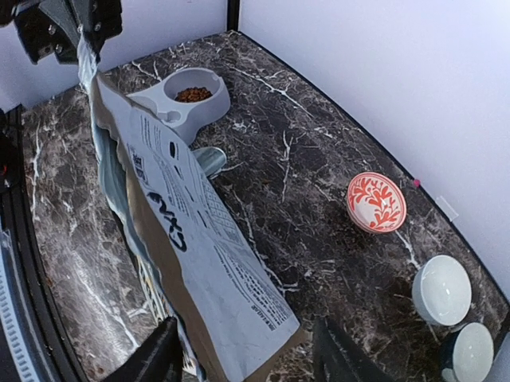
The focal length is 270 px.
- How far forward must the end effector still travel before its fingertips come level with the red-and-white patterned bowl at <376, 202> in m?
- The red-and-white patterned bowl at <376, 202>: 0.348 m.
- Looking at the image, is the red-and-white patterned bowl at <376, 202> situated on the gripper's left or right?
- Hmm, right.
- How far does the camera sit from the white bowl at <441, 286> in m?
- It's 0.362 m away.
- Compared with the jaws, is the white bowl at <441, 286> on the left or the right?
- For the white bowl at <441, 286>, it's right.
